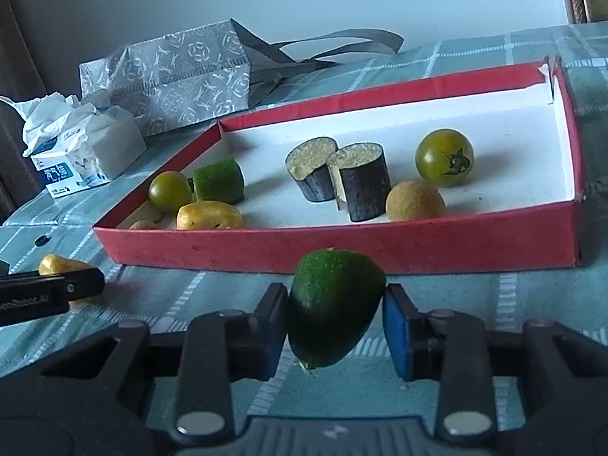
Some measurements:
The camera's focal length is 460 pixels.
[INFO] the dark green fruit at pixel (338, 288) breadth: 1in.
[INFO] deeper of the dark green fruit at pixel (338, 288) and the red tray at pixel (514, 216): The red tray.
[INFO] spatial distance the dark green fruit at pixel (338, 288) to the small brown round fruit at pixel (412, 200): 4in.
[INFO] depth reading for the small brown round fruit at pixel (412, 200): 9in.
